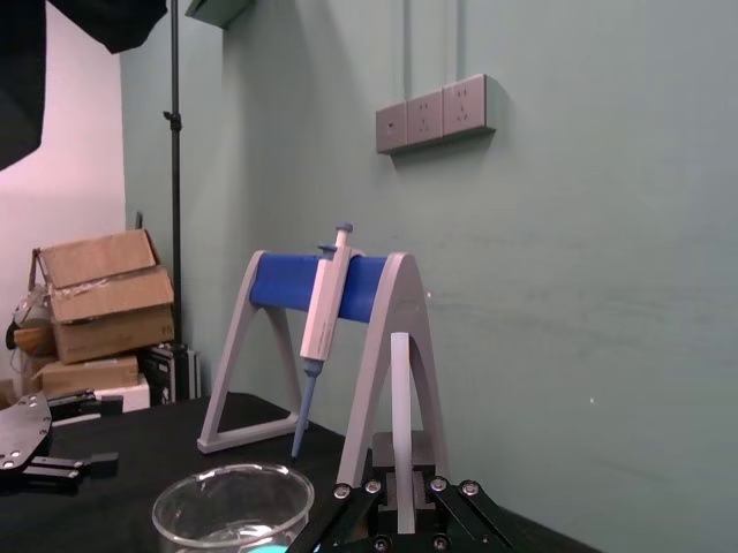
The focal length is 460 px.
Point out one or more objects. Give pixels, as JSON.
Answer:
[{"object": "rod", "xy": [400, 391]}]

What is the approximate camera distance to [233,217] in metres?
1.516

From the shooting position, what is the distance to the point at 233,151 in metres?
1.499

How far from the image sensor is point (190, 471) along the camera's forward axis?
0.553m

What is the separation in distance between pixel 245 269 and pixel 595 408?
1.117 meters

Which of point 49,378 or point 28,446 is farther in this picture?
point 49,378

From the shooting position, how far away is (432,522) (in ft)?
0.474

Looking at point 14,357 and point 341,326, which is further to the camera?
point 14,357

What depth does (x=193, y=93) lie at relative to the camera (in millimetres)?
1734

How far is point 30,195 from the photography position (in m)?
2.205

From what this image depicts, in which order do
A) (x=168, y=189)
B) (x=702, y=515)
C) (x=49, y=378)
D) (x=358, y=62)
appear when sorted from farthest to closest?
1. (x=168, y=189)
2. (x=49, y=378)
3. (x=358, y=62)
4. (x=702, y=515)

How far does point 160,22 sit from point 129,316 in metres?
1.290

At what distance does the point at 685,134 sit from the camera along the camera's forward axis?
57.5 centimetres

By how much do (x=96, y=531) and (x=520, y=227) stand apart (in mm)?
686

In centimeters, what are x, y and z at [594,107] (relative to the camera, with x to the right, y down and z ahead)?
(32.2, -25.7, 65.7)

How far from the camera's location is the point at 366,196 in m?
1.025

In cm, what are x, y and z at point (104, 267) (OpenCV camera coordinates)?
(-100.9, -6.0, 169.1)

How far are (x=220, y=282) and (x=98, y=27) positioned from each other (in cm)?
81.3
